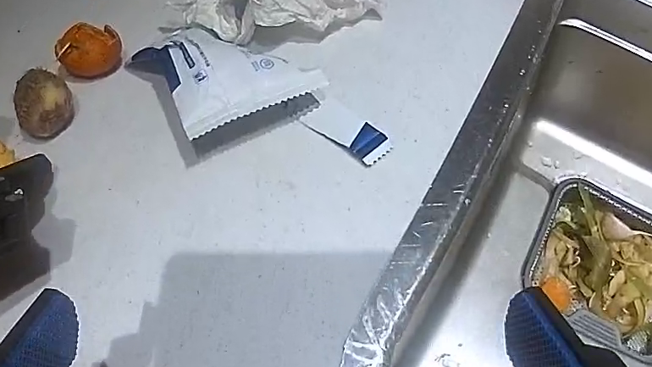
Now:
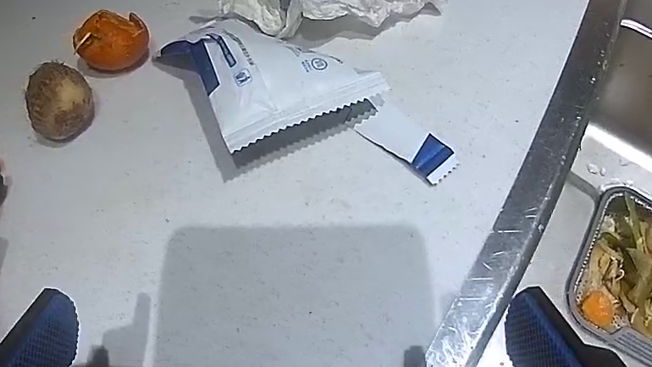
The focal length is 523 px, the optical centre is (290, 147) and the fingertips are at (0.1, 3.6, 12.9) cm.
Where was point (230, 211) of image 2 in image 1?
[192, 192]
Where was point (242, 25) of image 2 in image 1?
[203, 33]
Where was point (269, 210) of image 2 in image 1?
[225, 190]
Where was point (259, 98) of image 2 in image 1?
[214, 94]
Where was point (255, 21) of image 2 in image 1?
[214, 29]
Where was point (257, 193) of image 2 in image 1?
[215, 176]
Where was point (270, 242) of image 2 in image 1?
[227, 218]
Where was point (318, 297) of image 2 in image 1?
[268, 263]
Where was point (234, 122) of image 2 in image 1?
[193, 114]
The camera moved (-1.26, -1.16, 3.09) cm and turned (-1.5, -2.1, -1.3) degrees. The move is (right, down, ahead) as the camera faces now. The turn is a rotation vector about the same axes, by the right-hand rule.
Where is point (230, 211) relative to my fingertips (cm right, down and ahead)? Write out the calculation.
In image 1: (192, 192)
Lens distortion: small
Without the rotation = (192, 192) rotated by (1.5, 2.1, 1.3) degrees = (211, 176)
Disparity in y = 176 − 211 = -35 px
Pixels from centre = 176 − 147 = 29 px
Depth = (focal length × move down − pixels from centre × move ahead) ÷ disparity = (523 × (-1.16) − 29 × 3.09) ÷ (-35) = (-606.68 − 89.61) ÷ (-35) = -696.29 ÷ (-35) = 19.9 cm
Right of the camera = (x − centre x) × depth ÷ focal length = (230 − 290) × 19.9 ÷ 523 = -2.3 cm
Down from the camera = (y − centre y) × depth ÷ focal length = (211 − 147) × 19.9 ÷ 523 = 2.4 cm
Offset = (right, down, depth) − fingertips = (-2.3, 2.4, 19.9) − (0.1, 3.6, 12.9) = (-2.4, -1.2, 7.0) cm
Is that point where the fingertips would close? no
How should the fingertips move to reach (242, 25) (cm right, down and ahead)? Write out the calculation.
In image 1: (203, 33)
Lens distortion: too large to triangulate
Estimated depth ≈ 22.5 cm
Right of the camera ≈ -2.1 cm
Down from the camera ≈ -5.4 cm
Offset = (right, down, depth) − fingertips = (-2.1, -5.4, 22.5) − (0.1, 3.6, 12.9) = (-2.2, -9.0, 9.6) cm
Is that point where the fingertips would close? no
